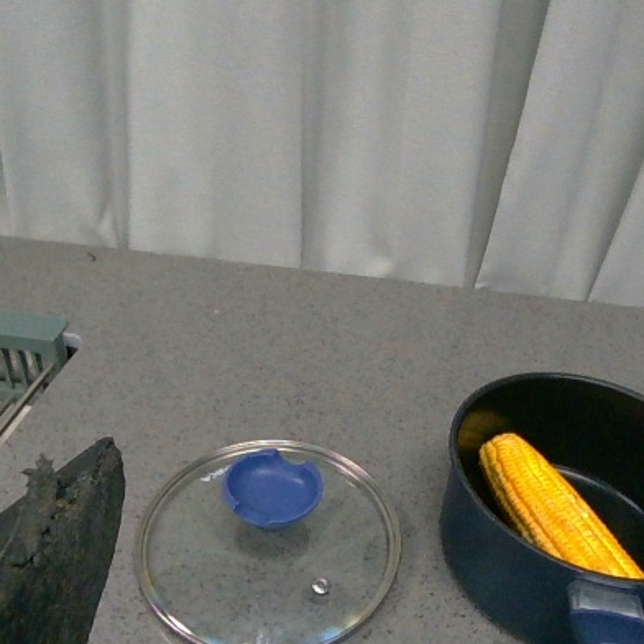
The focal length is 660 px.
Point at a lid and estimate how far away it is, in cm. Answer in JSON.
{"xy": [268, 588], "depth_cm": 39.2}
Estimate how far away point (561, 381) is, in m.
0.45
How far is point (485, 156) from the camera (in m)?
0.65
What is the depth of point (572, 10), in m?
0.55
